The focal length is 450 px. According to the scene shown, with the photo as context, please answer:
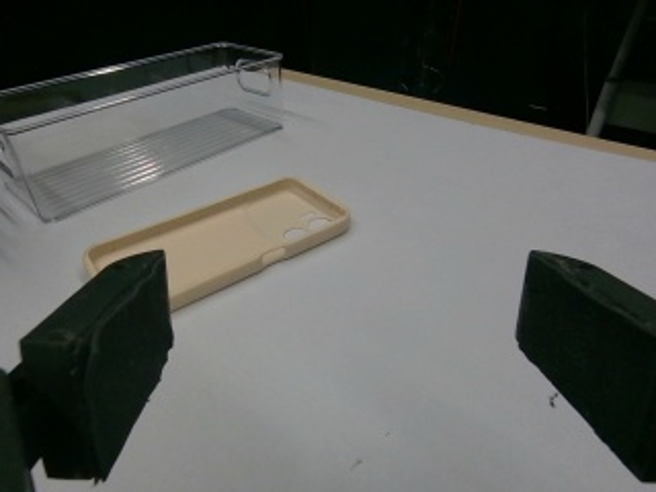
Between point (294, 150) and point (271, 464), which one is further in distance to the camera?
point (294, 150)

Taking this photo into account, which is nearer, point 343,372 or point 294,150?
point 343,372

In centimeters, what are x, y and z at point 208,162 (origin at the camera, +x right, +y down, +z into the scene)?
(-11.0, -7.6, 40.1)

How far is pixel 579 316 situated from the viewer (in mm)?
81

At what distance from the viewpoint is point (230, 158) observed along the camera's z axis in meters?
0.409

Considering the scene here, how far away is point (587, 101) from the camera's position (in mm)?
1668

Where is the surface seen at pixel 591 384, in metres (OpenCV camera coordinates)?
(0.045, 0.024, 0.079)

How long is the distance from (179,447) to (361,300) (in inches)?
4.75

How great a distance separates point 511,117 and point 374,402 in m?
1.785

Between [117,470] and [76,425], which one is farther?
[117,470]

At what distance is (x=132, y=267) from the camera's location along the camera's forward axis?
7.2cm

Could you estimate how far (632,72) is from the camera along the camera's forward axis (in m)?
1.473

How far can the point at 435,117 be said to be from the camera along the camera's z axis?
0.489 m

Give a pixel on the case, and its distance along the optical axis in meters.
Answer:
(220, 238), 0.303 meters

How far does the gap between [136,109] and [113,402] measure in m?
0.330

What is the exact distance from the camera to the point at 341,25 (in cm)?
164.2

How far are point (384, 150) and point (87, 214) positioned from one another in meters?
0.261

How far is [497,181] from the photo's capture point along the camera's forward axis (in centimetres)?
37.0
